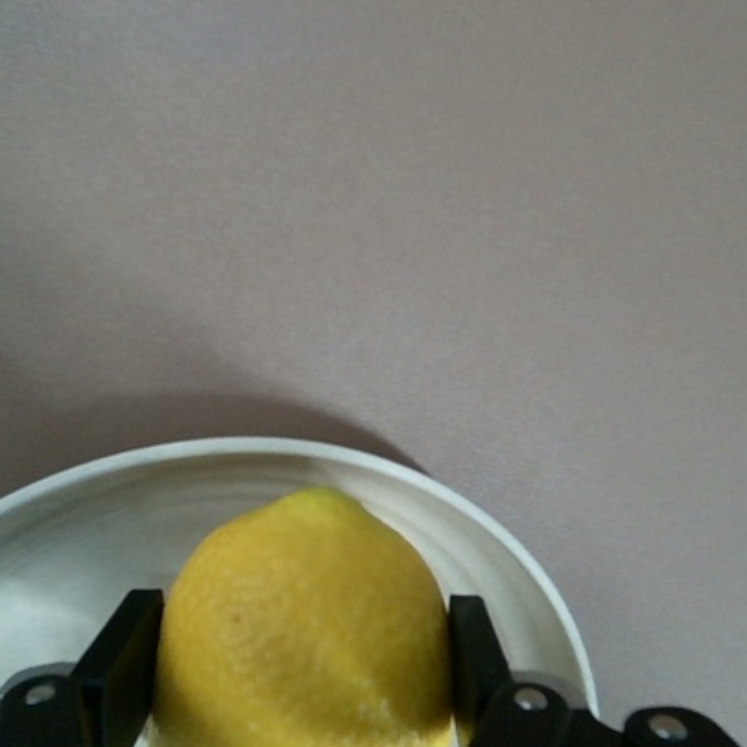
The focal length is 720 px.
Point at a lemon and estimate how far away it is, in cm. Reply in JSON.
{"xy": [305, 668], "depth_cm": 12.1}
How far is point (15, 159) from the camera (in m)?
0.15
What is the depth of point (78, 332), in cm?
16.2
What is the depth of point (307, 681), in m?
0.12
